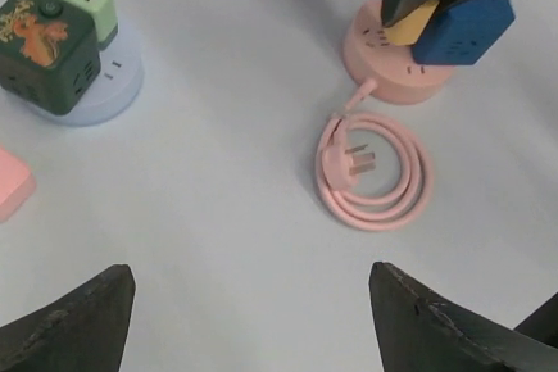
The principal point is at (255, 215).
Q1. the fingertips are the origin. camera axes are x right, y down, z forward. where is the round pink socket, in centimeters?
A1. [13.3, -13.3, 28.3]

